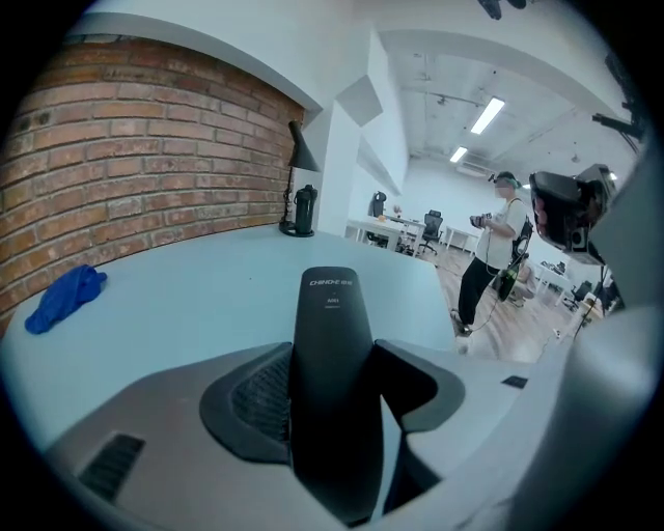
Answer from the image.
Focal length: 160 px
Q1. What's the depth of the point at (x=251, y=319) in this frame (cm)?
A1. Approx. 21.6cm

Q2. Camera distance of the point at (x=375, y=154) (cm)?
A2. Approx. 146.1cm

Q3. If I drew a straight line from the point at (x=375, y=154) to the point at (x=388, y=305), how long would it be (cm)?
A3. Approx. 176.5cm

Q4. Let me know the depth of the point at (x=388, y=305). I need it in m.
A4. Approx. 0.301m

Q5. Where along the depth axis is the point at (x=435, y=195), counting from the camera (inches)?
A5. Approx. 184.2in

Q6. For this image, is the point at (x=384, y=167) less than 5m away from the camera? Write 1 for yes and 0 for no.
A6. 1

